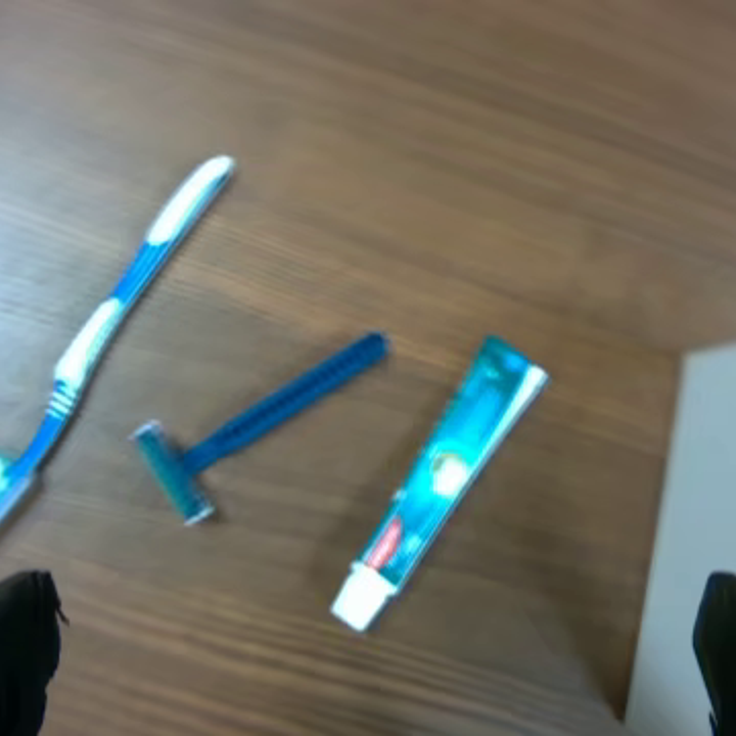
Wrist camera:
> Project the fingertip-to-toothpaste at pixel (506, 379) vector onto the approach axis: how long is it?
About 21 centimeters.
> Which side would I find the toothpaste on relative to my fingers, left or right?
Right.
